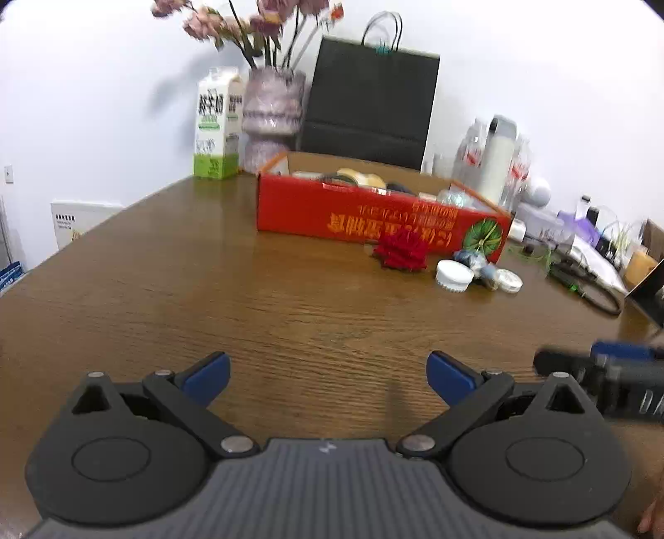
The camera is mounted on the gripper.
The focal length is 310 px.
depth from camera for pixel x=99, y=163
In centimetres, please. 73.3 centimetres
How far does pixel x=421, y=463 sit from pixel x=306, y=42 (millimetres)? 781 millimetres
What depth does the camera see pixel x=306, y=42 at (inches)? 22.3 inches
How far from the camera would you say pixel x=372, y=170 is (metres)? 0.537 metres
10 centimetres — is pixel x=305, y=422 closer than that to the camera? no
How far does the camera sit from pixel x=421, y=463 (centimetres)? 5.3 centimetres
